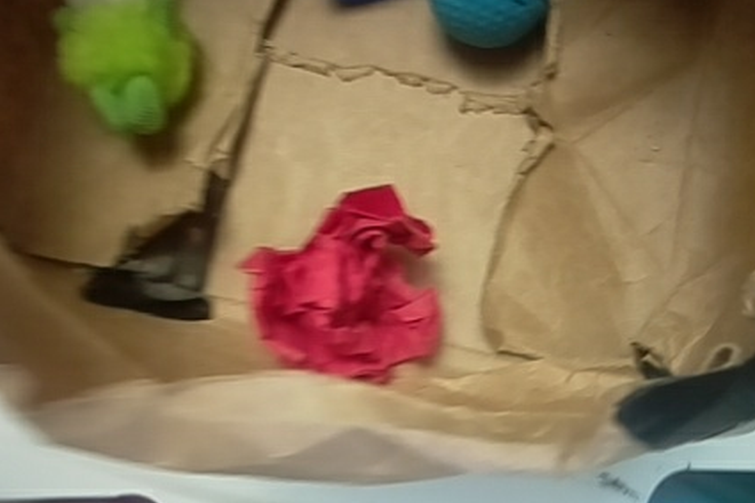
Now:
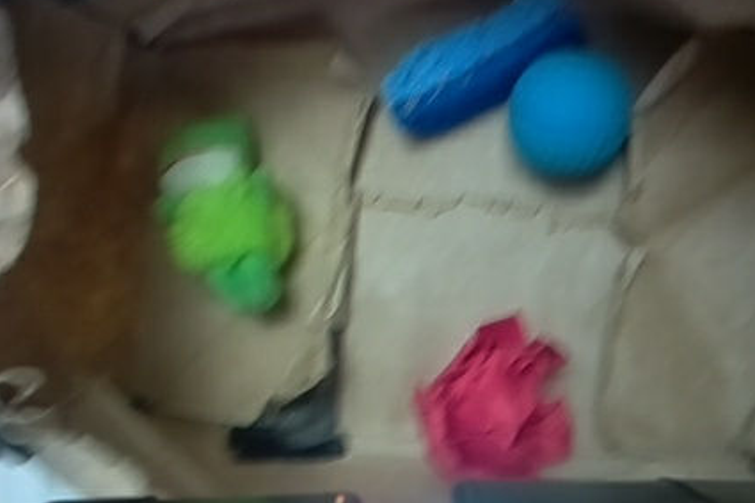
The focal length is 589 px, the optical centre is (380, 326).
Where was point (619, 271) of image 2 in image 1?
[524, 154]
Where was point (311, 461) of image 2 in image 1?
[169, 315]
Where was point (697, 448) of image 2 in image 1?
[583, 354]
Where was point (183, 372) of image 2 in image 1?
[55, 211]
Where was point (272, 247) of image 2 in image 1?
[166, 76]
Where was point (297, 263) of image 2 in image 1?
[194, 109]
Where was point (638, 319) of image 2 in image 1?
[538, 207]
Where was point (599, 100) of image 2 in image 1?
out of view
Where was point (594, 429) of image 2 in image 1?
[478, 323]
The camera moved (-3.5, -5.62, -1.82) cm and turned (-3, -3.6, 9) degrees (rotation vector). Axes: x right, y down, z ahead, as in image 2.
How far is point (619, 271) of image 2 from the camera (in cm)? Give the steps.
Match in image 1: (524, 154)
Lens distortion: small
Without the rotation = (524, 154) rotated by (3, 3.6, -9) degrees = (534, 93)
Parallax in y = 93 - 271 = -178 px
Pixels from centre = 93 - 326 = -233 px
Depth = (focal length × move down - pixels from centre × move ahead) / parallax = (589 × (-5.62) - (-233) × (-1.82)) / (-178) = (-3310.18 - 424.06) / (-178) = -3734.24 / (-178) = 21.0 cm
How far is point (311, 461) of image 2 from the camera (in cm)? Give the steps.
Match in image 1: (169, 315)
Lens distortion: small
Without the rotation = (169, 315) rotated by (3, 3.6, -9) degrees = (208, 314)
Parallax in y = 314 - 461 = -147 px
Pixels from centre = 314 - 326 = -12 px
Depth = (focal length × move down - pixels from centre × move ahead) / parallax = (589 × (-5.62) - (-12) × (-1.82)) / (-147) = (-3310.18 - 21.84) / (-147) = -3332.02 / (-147) = 22.7 cm
